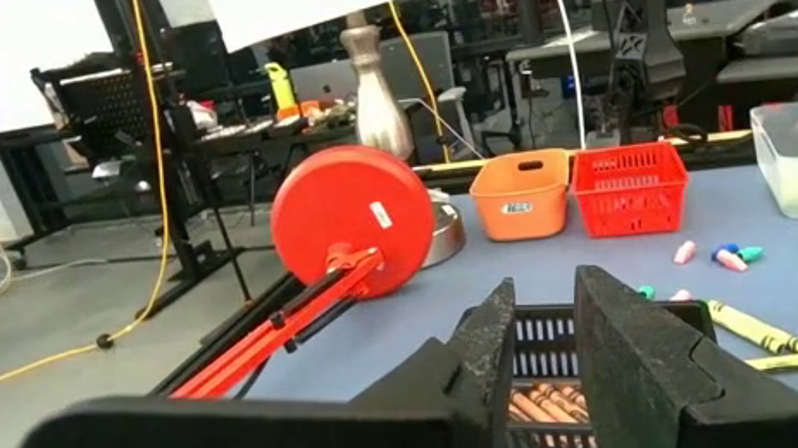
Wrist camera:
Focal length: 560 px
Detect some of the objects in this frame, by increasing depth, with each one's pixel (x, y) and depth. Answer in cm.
red round disc: [357, 197], 49.4 cm
orange plastic bin: [516, 195], 58.0 cm

